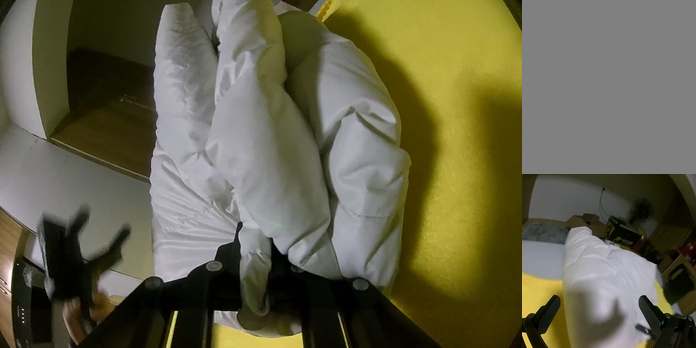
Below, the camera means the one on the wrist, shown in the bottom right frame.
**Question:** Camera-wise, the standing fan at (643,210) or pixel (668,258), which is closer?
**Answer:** standing fan at (643,210)

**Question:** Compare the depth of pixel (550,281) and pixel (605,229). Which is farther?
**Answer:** pixel (605,229)

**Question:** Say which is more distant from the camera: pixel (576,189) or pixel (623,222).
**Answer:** pixel (623,222)

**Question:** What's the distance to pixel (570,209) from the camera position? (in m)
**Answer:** 1.32

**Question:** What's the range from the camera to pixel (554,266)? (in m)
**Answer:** 0.32

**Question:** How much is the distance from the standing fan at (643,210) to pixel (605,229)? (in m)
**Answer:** 0.74

